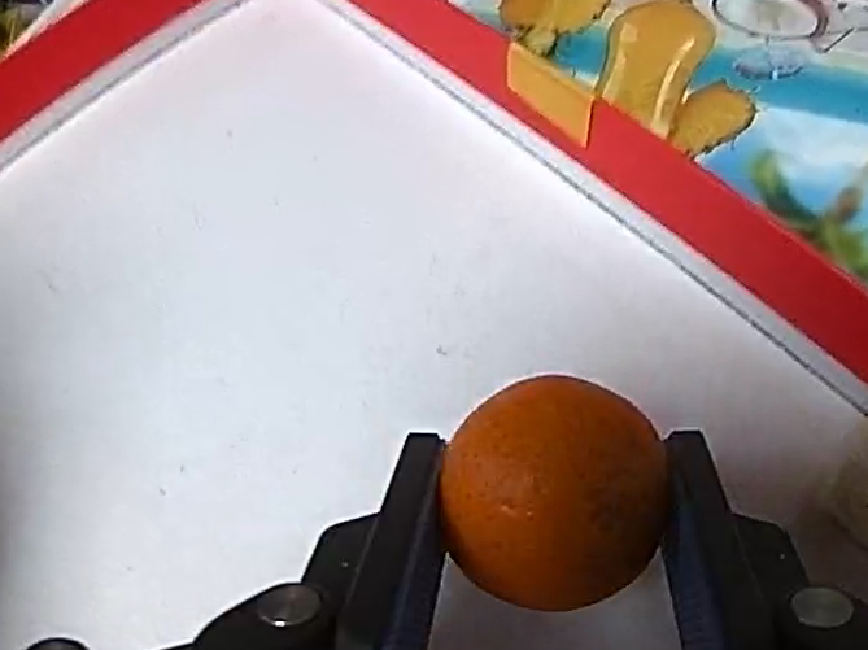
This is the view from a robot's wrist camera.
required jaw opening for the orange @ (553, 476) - 1.2 inches
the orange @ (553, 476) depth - 3.8 inches
